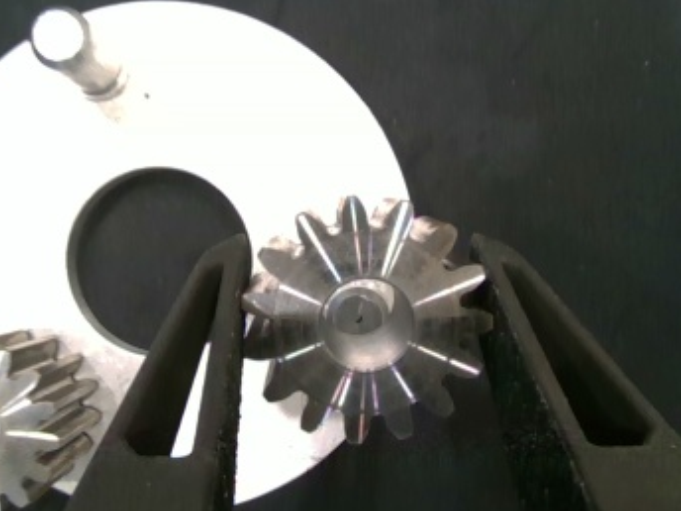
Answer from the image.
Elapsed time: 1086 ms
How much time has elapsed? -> The elapsed time is 1086 ms.
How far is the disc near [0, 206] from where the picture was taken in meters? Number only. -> 0.171
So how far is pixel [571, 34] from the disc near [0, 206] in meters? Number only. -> 0.162
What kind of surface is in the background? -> A plain dark surface
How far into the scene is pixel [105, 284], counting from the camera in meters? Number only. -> 0.177
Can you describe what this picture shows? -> Two black gripper fingers are on either side of a shiny metal gear, with a pale round plate that has a large hole and a pin, and another gear at the lower left, on a dark surface.
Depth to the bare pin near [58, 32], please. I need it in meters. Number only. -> 0.145
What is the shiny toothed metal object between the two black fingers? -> A metal gear
